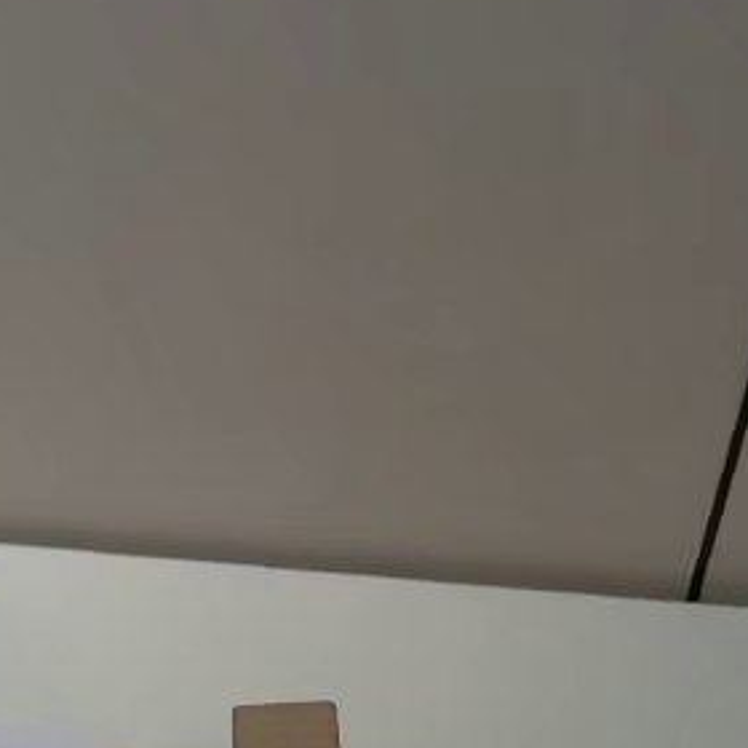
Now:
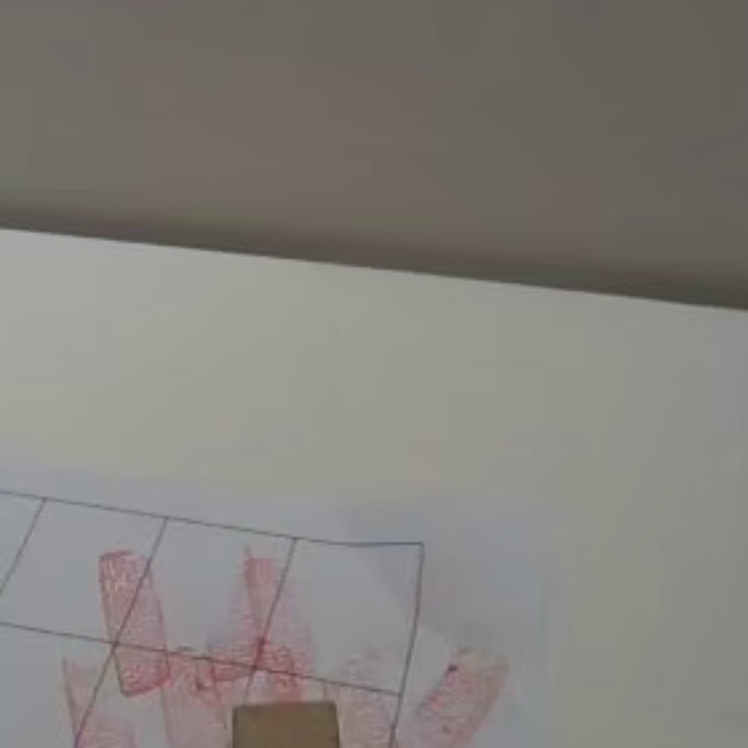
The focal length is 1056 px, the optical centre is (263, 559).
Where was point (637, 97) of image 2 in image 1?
[359, 449]
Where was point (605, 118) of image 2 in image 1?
[341, 462]
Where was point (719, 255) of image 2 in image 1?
[440, 547]
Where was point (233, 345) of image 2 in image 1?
[88, 626]
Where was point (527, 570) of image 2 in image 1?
out of view
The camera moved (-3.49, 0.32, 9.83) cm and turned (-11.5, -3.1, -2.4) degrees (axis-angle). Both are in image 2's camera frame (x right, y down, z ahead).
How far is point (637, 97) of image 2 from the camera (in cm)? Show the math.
Match in image 1: (359, 449)
Lens distortion: small
Corrected for the turn = (359, 449) rotated by (11.5, 3.1, 2.4) degrees = (432, 231)
Disparity in x = 432 - 637 = -205 px
Pixels from centre = 432 - 263 = 169 px
Depth = (focal length * move right - pixels from centre * move ahead) / disparity = (1056 * (-3.49) - 169 * 9.83) / (-205) = (-3685.44 - 1661.27) / (-205) = -5346.71 / (-205) = 26.1 cm
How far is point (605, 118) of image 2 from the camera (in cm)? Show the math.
Match in image 1: (341, 462)
Lens distortion: small
Corrected for the turn = (341, 462) rotated by (11.5, 3.1, 2.4) degrees = (412, 245)
Disparity in x = 412 - 605 = -193 px
Pixels from centre = 412 - 263 = 149 px
Depth = (focal length * move right - pixels from centre * move ahead) / disparity = (1056 * (-3.49) - 149 * 9.83) / (-193) = (-3685.44 - 1464.67) / (-193) = -5150.11 / (-193) = 26.7 cm
